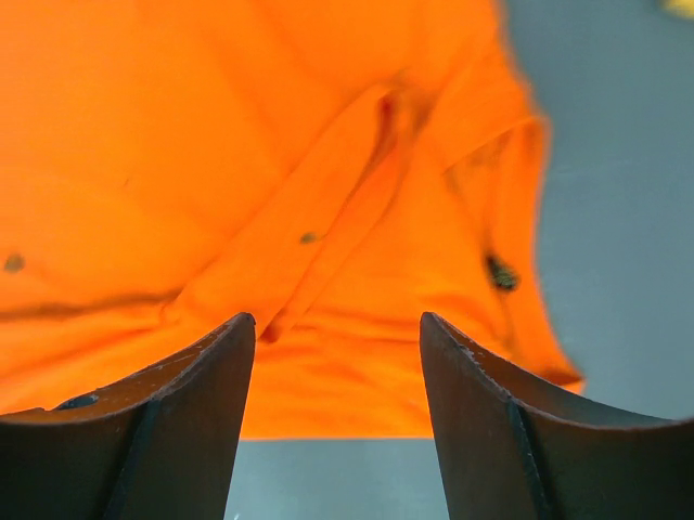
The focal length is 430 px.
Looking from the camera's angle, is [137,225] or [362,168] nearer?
[362,168]

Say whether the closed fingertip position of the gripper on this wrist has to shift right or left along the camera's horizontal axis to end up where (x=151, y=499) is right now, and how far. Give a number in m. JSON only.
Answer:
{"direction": "left", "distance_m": 0.029}

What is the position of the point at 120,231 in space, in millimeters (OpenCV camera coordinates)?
(-138, -20, 258)

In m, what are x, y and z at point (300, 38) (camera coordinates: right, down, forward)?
(-0.023, -0.114, 0.214)

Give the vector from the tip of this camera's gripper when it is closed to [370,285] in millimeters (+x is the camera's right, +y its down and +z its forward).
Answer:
(17, -8, 92)

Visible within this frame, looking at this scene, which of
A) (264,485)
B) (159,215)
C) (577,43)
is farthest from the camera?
(264,485)

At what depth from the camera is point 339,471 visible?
27.9cm

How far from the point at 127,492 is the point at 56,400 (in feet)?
0.976

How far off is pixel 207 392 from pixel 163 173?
18.5 centimetres

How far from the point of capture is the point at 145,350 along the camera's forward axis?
27.5 centimetres

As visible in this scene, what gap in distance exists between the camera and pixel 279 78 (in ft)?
0.726

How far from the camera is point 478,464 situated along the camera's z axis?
0.086m

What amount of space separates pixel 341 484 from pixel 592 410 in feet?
0.815

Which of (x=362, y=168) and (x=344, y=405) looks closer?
(x=362, y=168)

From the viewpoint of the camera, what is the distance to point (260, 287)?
0.252 m

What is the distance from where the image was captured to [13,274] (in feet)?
0.907

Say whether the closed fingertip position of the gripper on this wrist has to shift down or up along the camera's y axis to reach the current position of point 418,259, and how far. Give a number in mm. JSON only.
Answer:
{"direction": "up", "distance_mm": 22}

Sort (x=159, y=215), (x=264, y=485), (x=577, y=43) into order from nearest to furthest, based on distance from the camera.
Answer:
(x=577, y=43) → (x=159, y=215) → (x=264, y=485)

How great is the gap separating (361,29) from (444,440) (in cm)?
19.0

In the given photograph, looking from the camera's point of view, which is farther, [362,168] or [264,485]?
[264,485]

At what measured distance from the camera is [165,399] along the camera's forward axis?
0.076m

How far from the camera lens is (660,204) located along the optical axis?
210 mm

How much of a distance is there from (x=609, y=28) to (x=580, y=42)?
1.3 centimetres

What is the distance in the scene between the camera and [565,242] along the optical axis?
0.222 m

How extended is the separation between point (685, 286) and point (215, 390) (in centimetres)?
23.9

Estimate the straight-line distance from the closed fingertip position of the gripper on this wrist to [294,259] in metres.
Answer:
0.101

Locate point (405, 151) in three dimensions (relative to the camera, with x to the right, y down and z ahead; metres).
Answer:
(0.030, -0.058, 0.219)
